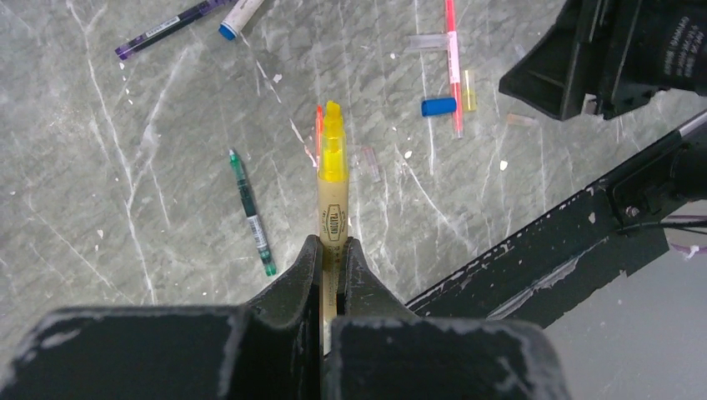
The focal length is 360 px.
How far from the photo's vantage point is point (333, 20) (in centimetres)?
32.9

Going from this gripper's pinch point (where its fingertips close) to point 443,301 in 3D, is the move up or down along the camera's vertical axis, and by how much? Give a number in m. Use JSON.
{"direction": "down", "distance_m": 0.087}

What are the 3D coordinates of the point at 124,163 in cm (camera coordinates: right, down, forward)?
(-19.6, -3.3, 30.7)

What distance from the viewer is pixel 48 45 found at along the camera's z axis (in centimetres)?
28.7

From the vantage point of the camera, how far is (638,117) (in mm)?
405

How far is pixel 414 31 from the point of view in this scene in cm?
34.4

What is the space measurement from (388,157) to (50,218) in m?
0.300

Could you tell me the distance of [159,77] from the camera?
30.5cm

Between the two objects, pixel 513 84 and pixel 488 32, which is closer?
pixel 513 84

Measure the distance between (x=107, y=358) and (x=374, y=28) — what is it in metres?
0.355

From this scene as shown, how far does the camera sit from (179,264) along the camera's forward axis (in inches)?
12.79

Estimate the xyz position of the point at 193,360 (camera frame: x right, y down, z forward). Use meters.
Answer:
(-0.014, 0.014, 0.031)

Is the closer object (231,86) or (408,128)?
(231,86)

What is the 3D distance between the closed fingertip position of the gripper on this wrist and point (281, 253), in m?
0.205

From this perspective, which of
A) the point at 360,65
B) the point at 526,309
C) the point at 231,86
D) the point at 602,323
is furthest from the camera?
the point at 602,323

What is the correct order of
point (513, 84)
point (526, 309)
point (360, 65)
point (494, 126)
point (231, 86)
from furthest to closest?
point (526, 309)
point (494, 126)
point (360, 65)
point (231, 86)
point (513, 84)

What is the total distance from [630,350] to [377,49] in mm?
464

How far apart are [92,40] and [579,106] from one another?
379 millimetres

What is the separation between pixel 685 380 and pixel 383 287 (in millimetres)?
596

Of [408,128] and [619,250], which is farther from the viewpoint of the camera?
[619,250]

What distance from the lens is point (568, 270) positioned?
40.1cm

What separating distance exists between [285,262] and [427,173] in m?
0.164

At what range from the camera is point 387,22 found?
1.110 ft

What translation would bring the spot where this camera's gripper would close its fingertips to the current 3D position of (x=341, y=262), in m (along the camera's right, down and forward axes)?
(0.003, 0.001, -0.038)

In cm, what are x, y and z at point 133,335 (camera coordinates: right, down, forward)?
(-2.0, 1.2, 3.3)

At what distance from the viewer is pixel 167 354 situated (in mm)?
32

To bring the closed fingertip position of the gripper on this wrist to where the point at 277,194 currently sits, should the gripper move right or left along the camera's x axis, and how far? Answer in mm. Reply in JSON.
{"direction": "left", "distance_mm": 64}
